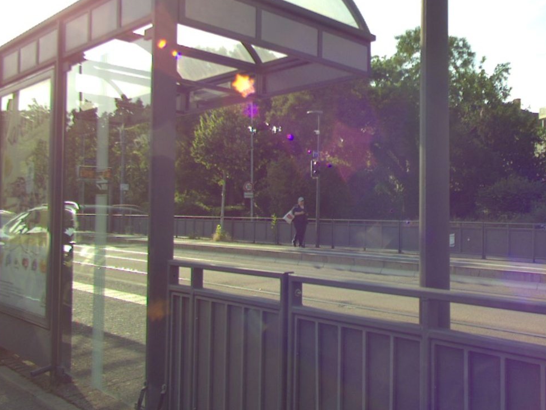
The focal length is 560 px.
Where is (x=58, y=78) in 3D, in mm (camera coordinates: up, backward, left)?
(875, -4257, 1496)

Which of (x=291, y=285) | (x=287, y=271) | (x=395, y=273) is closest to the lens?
(x=291, y=285)

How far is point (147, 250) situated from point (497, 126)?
20567mm

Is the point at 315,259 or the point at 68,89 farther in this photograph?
the point at 315,259

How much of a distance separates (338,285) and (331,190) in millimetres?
21754

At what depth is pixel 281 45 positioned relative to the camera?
12.1 feet

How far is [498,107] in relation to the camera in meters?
36.9

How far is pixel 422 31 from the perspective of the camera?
1.82m

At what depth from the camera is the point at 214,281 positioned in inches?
496

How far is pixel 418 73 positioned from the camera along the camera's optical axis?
6.27 feet

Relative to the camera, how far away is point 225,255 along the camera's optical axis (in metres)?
18.5

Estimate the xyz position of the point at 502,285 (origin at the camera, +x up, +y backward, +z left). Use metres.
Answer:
(-1.61, -10.86, -4.65)

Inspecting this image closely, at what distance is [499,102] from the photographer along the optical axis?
37.0 m

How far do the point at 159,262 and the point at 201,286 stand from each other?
21.6ft

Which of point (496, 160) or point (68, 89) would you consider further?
point (496, 160)

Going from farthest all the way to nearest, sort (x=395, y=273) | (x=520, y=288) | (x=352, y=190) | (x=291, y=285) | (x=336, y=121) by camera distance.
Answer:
(x=352, y=190), (x=336, y=121), (x=395, y=273), (x=291, y=285), (x=520, y=288)

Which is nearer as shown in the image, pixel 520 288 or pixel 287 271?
pixel 520 288

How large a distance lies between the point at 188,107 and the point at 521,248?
10294 mm

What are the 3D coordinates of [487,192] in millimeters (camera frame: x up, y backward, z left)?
(587, -26544, -10631)

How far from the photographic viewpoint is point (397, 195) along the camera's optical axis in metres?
37.4

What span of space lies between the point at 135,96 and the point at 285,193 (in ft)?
81.2

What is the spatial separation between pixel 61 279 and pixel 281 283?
4100 mm

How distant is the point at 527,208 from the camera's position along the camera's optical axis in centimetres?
2531
